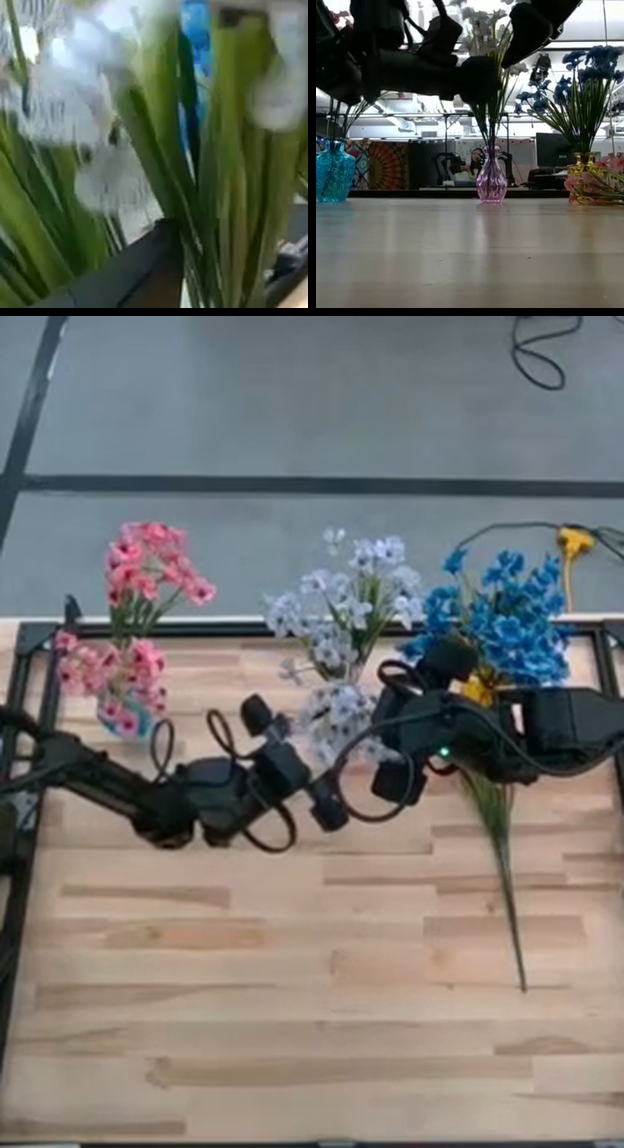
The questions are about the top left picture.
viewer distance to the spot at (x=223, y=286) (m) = 0.115
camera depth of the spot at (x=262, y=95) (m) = 0.095
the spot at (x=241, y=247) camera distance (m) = 0.110
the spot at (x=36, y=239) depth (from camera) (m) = 0.138
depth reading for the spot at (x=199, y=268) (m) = 0.115
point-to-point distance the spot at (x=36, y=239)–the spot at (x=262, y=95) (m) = 0.073
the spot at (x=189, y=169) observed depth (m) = 0.109
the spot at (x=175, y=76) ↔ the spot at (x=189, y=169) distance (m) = 0.020
